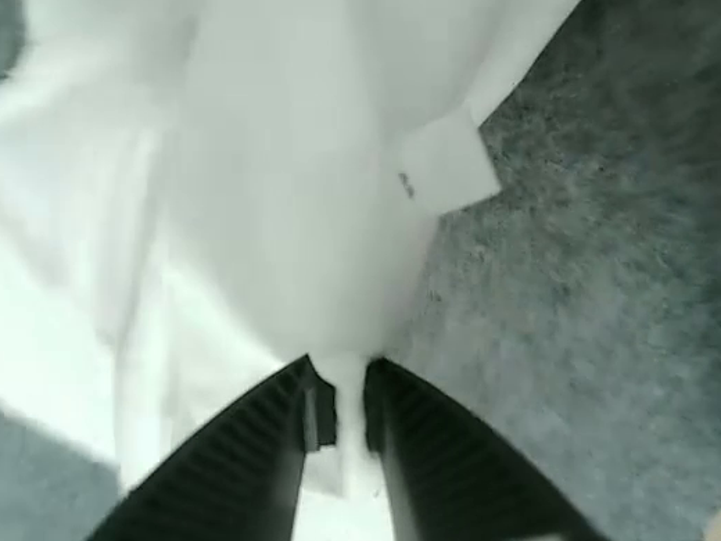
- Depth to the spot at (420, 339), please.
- I'd say 20.6cm.
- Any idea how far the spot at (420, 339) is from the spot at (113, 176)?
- Approximately 10.7cm.
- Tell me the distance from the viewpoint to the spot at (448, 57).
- Estimated at 15.6cm.
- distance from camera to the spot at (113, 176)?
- The depth is 18.5cm.
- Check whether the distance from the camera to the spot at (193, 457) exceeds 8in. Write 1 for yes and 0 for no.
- 0
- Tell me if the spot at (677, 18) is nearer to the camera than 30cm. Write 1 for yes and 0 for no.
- 1
